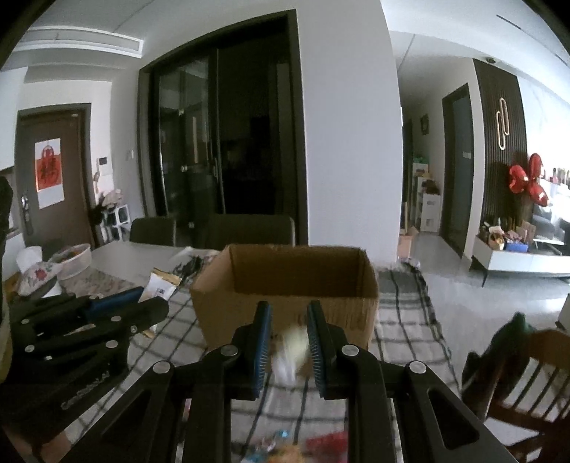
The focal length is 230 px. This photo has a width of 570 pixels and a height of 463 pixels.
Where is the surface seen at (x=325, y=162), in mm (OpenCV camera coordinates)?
(243, -419, 1323)

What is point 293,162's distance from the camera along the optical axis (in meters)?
1.488

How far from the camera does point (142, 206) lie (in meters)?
1.881

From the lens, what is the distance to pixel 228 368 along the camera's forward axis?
2.65 inches

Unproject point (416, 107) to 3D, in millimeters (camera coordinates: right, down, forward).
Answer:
(2402, -2348, 3209)

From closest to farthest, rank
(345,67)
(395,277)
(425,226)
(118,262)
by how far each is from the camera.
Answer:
(395,277)
(118,262)
(345,67)
(425,226)

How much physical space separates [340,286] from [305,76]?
1.333 m

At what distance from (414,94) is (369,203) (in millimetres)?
3135

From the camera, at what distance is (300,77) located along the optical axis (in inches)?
46.85

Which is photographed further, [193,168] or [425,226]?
[425,226]

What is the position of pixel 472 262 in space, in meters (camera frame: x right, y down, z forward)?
(1.999, 0.293, 1.793)

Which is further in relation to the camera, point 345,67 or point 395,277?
point 345,67

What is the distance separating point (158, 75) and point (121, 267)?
195.1 centimetres

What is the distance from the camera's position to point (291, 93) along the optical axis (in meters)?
1.341

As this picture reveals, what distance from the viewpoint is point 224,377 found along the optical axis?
61mm

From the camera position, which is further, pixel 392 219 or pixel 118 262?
pixel 392 219

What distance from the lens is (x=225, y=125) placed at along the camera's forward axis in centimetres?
157.6

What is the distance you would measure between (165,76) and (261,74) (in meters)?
0.976

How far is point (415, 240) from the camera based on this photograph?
2.725m

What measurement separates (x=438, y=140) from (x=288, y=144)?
9.242ft

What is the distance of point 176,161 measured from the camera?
5.819 ft

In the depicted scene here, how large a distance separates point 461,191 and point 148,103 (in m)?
3.722

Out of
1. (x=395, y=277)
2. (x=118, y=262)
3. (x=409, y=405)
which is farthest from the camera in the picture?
(x=118, y=262)
